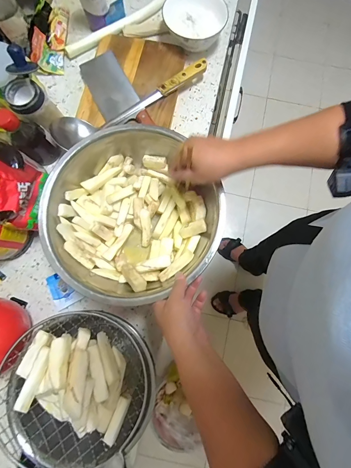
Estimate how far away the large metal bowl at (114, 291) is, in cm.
47.2
